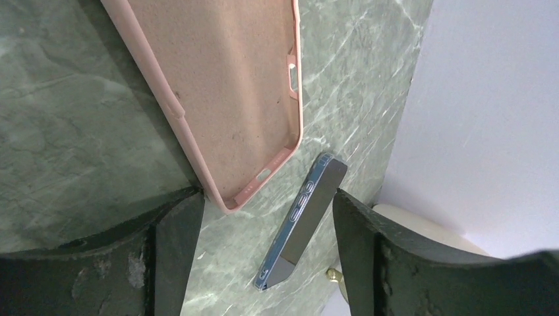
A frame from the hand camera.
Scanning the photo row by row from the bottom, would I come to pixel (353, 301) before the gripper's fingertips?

Yes.

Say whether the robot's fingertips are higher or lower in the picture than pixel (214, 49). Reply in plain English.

The robot's fingertips are lower in the picture.

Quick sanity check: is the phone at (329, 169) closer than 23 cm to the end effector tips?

yes

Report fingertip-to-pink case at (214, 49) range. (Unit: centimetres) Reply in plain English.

It's 7.4 cm.

